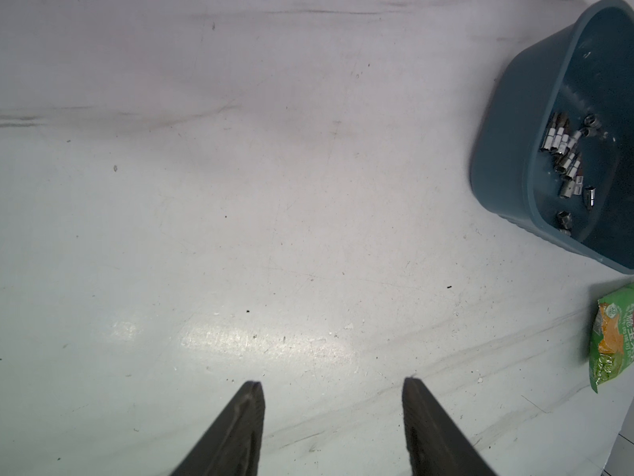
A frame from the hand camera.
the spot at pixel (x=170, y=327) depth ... 189 millimeters.
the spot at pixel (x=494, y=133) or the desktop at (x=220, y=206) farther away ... The spot at pixel (x=494, y=133).
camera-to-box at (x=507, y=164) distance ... 210 millimeters.
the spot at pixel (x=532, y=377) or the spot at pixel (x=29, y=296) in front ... The spot at pixel (x=29, y=296).
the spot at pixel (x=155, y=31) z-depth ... 153 millimeters.
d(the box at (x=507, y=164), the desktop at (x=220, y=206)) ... 222 millimeters.
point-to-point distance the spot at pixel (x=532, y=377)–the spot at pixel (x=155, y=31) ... 544 millimeters.
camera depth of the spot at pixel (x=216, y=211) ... 185 millimeters.
